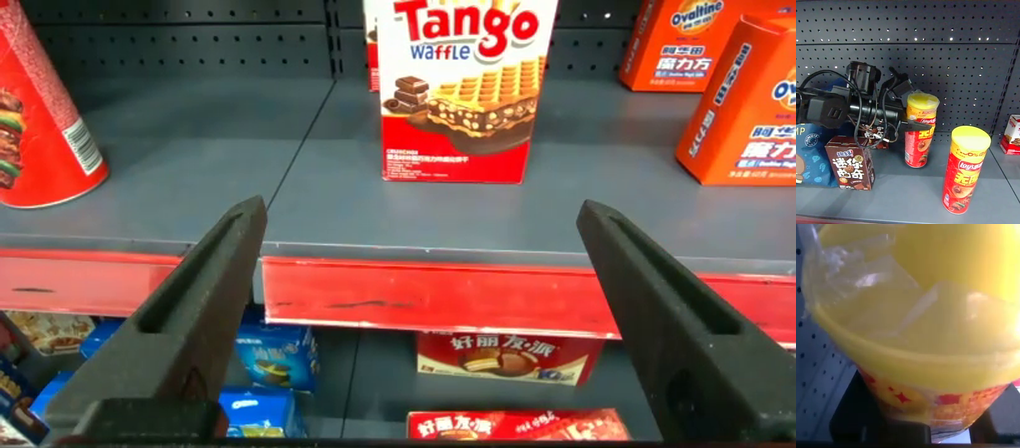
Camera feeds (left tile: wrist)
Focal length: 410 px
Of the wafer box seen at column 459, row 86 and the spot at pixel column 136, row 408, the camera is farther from the wafer box seen at column 459, row 86.
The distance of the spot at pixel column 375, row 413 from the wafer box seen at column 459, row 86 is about 48.7 centimetres.
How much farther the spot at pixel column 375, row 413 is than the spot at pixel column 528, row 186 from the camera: 29.6 centimetres.
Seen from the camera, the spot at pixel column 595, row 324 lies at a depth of 22.4 centimetres.
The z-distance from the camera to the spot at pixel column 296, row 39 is 44.9 centimetres.
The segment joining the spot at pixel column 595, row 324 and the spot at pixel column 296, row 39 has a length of 40.5 centimetres.
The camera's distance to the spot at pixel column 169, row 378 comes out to 6.7 centimetres.
